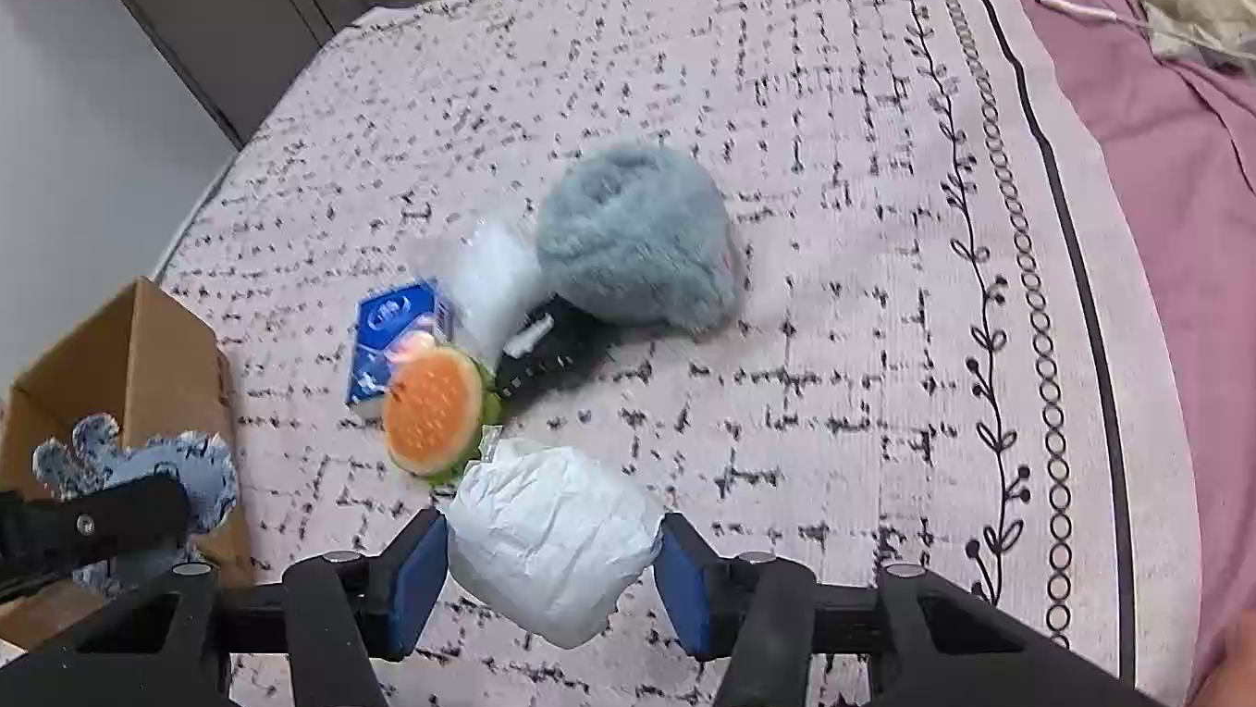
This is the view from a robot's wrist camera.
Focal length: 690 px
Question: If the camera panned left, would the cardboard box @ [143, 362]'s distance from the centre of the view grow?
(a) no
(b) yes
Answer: a

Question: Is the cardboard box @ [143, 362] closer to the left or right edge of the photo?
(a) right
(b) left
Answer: b

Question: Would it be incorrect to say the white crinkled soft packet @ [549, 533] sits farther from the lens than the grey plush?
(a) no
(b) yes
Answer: b

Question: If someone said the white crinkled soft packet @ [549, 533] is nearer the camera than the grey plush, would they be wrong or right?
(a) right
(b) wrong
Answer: a

